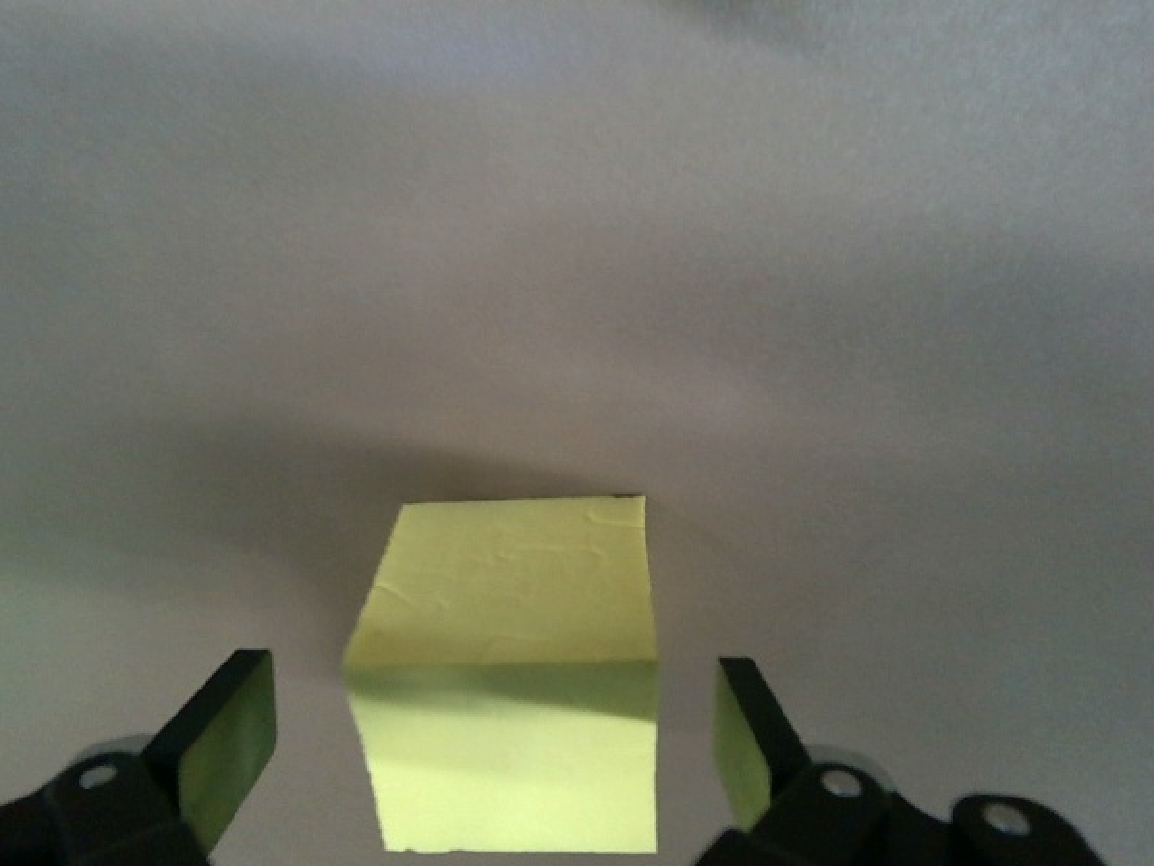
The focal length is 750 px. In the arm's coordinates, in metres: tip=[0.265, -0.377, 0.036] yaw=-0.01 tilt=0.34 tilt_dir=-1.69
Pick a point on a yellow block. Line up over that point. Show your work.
Yellow block: pixel (500, 664)
Where the gripper would land: (495, 694)
Error right in the image ≈ 0.003 m
Error up in the image ≈ 0.022 m
Image right, in the arm's axes = (cos(yaw), sin(yaw)) = (cos(-0.01), sin(-0.01)) = (1.000, -0.010)
Image up, in the arm's axes = (-sin(yaw), cos(yaw)) = (0.010, 1.000)
Move = error right * image right + error up * image up = 0.003 * (1.000, -0.010) + 0.022 * (0.010, 1.000) = (0.003, 0.022) m
New position = tip + move = (0.265, -0.377) + (0.003, 0.022) = (0.268, -0.355) m
Distance to move = sqrt(0.003^2 + 0.022^2) = 0.022 m
Lined up already (within 0.02 m)? 0.022 >= 0.02, so no
